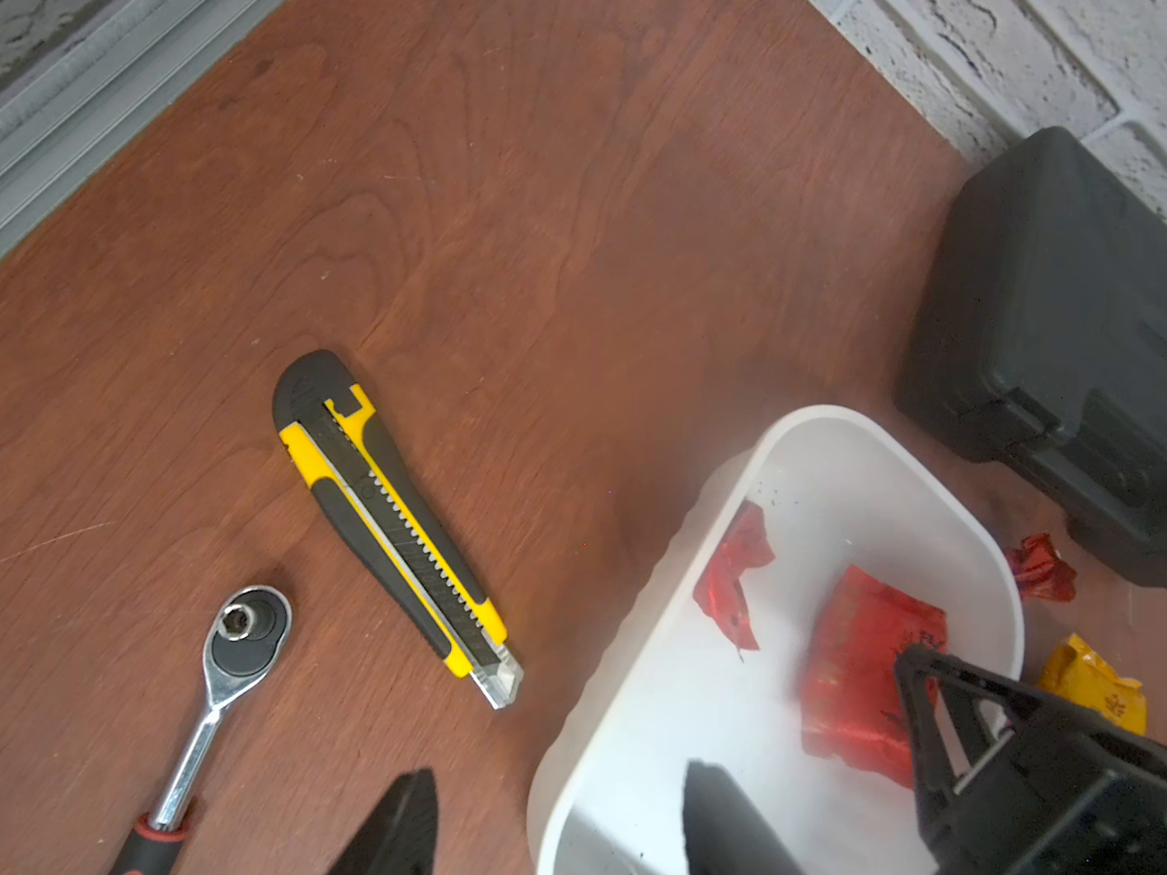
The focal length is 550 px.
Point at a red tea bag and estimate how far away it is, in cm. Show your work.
Position in the image: (870, 619)
Edges: (850, 764), (890, 587)
Span in pixels = sqrt((890 - 850)^2 + (764 - 587)^2) = 181 px
Physical span ≈ 8.6 cm
Distance = focal length * physical span / span in pixels = 550 * 8.6 / 181 = 26.1 cm
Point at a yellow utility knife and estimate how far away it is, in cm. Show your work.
Position in the image: (338, 441)
Edges: (291, 364), (498, 708)
Span in pixels = sqrt((498 - 291)^2 + (708 - 364)^2) = 401 px
Physical span ≈ 16.6 cm
Distance = focal length * physical span / span in pixels = 550 * 16.6 / 401 = 22.8 cm
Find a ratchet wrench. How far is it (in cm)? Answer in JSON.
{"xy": [250, 629], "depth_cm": 19.7}
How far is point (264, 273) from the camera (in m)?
0.26
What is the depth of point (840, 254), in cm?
36.4
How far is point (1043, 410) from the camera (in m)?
0.30
